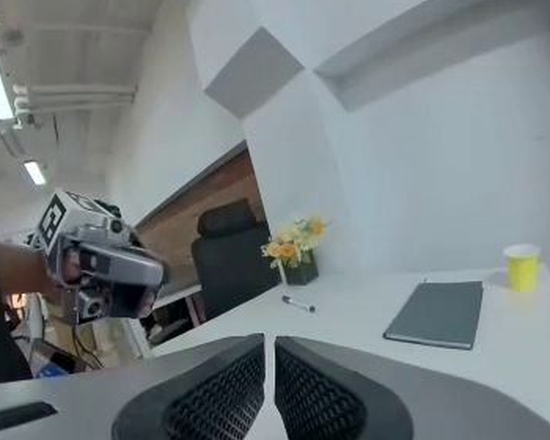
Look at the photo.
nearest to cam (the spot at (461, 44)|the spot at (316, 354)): spot at (316, 354)
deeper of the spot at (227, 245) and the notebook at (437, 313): spot at (227, 245)
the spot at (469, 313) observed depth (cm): 33
